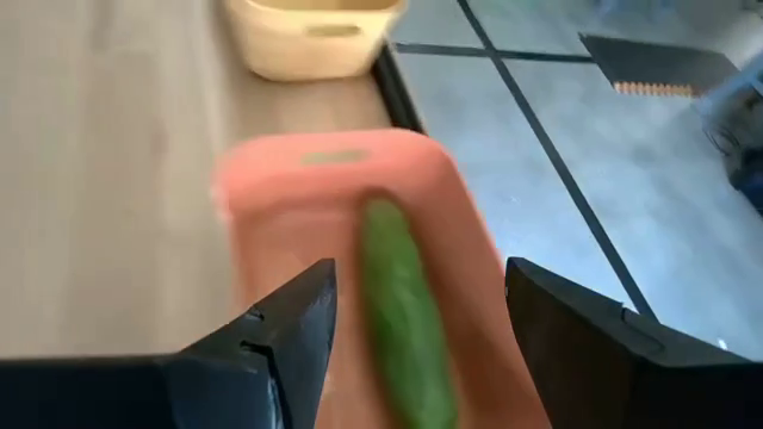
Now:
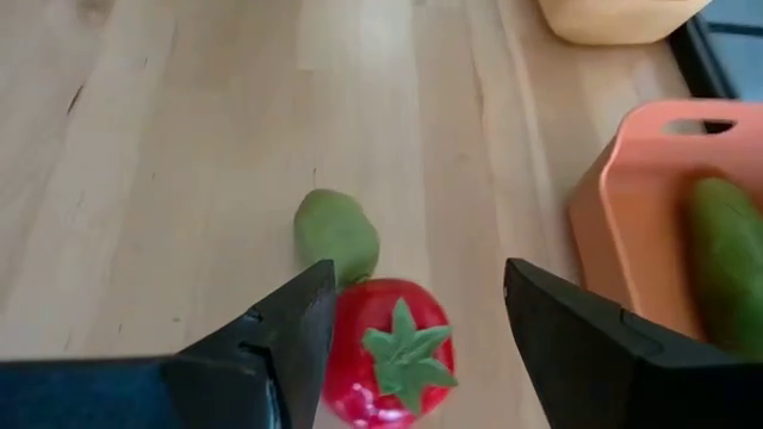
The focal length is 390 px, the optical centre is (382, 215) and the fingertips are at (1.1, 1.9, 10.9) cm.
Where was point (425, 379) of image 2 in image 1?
out of view
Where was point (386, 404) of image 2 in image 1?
out of view
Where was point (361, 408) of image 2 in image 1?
out of view
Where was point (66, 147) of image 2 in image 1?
out of view
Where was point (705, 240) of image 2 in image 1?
[373, 270]
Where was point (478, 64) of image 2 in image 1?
[162, 105]
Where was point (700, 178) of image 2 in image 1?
[369, 201]
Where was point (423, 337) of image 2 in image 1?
out of view
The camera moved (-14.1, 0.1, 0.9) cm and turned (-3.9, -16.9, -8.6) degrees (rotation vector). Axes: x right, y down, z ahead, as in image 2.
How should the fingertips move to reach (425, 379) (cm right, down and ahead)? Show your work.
Match in image 1: out of view, so can't triangulate
Depth: about 15.9 cm
Right of the camera = (x - centre x) * depth / focal length = (425 - 382) * 15.9 / 390 = 1.8 cm
Down from the camera = (y - centre y) * depth / focal length = (379 - 215) * 15.9 / 390 = 6.7 cm
Offset = (right, down, depth) - fingertips = (1.8, 6.7, 15.9) - (1.1, 1.9, 10.9) = (0.7, 4.8, 5.0) cm
If I closed now, would that point be between the fingertips? no
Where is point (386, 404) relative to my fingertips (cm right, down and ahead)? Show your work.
Match in image 1: out of view, so can't triangulate
Depth: about 15.9 cm
Right of the camera = (x - centre x) * depth / focal length = (386 - 382) * 15.9 / 390 = 0.2 cm
Down from the camera = (y - centre y) * depth / focal length = (404 - 215) * 15.9 / 390 = 7.7 cm
Offset = (right, down, depth) - fingertips = (0.2, 7.7, 15.9) - (1.1, 1.9, 10.9) = (-0.9, 5.8, 5.0) cm
If I closed now, would that point be between the fingertips? no
